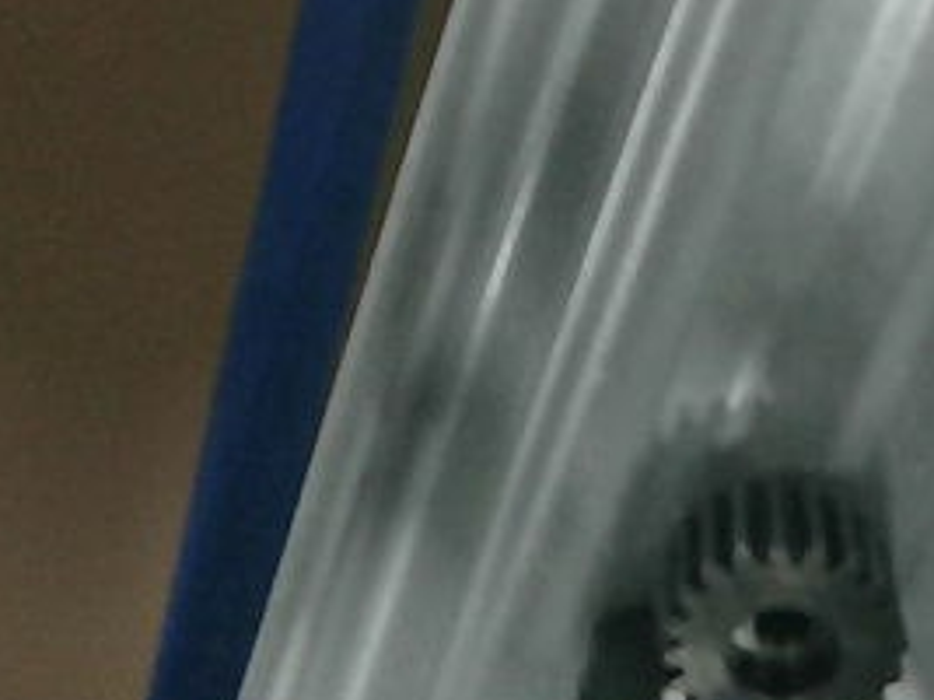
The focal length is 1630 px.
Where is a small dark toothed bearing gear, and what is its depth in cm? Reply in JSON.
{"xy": [781, 624], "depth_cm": 14.9}
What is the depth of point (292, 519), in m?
0.15
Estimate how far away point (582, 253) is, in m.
0.14
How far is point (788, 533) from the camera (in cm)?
14.4
